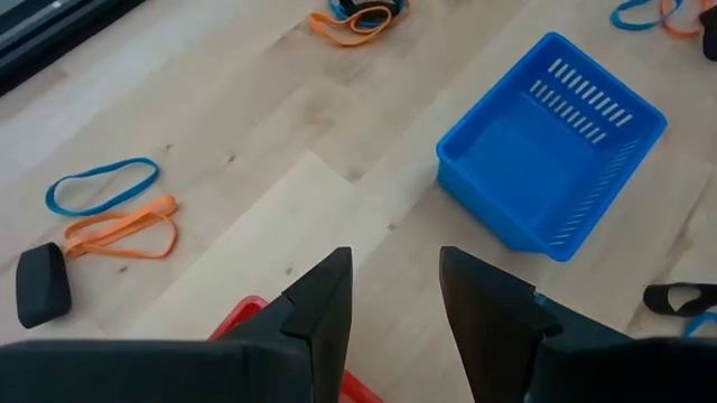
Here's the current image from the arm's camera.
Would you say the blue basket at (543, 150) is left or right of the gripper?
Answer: right
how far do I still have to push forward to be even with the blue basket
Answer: ~218 millimeters
